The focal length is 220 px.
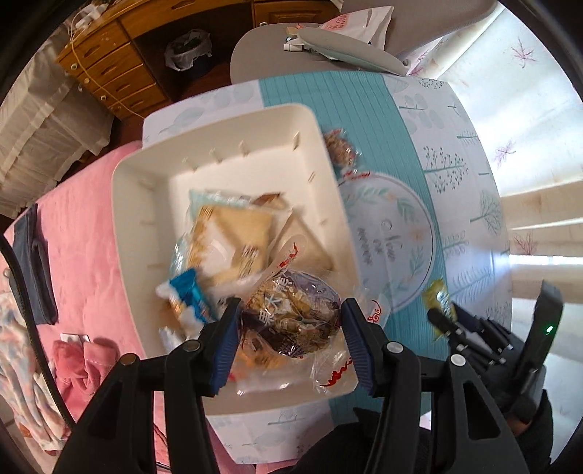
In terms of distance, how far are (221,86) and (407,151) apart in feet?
3.735

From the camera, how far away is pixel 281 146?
287mm

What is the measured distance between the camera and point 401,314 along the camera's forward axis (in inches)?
11.56

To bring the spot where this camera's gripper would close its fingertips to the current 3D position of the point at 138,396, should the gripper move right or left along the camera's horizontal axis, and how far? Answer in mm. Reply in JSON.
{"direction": "left", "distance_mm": 51}

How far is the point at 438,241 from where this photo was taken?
0.988 ft

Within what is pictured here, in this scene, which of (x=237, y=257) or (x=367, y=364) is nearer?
(x=367, y=364)

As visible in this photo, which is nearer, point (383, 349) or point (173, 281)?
point (383, 349)

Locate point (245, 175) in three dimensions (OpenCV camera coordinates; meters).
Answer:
(-0.061, -0.096, 0.288)

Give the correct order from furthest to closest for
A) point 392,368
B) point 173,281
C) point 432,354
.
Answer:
point 432,354 → point 173,281 → point 392,368

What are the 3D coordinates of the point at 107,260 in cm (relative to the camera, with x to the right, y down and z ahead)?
(-42.6, 3.1, 39.4)

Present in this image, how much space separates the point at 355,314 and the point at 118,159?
1.986ft

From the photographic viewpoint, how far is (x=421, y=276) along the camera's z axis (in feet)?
0.976

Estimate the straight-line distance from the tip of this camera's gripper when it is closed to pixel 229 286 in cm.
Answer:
12.1

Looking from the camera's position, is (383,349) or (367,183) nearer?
(383,349)

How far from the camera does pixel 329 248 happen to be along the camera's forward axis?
0.281m

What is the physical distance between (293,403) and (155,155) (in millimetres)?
324

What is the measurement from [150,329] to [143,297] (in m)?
0.039

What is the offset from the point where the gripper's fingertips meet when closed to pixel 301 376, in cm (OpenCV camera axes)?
(1.0, 8.8, 5.8)

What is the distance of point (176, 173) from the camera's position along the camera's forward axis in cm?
27.6

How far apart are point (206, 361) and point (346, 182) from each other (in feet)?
0.927

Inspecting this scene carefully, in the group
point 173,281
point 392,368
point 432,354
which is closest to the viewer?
point 392,368

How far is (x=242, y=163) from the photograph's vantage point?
289 mm

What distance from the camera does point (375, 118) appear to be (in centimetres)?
30.4

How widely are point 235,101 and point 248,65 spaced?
0.388 meters

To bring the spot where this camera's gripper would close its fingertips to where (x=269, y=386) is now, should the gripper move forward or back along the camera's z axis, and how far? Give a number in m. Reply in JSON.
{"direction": "forward", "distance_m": 0.061}

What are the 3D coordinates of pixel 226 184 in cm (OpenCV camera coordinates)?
(-8.6, -8.5, 28.7)

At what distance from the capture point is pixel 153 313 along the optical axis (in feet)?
0.754
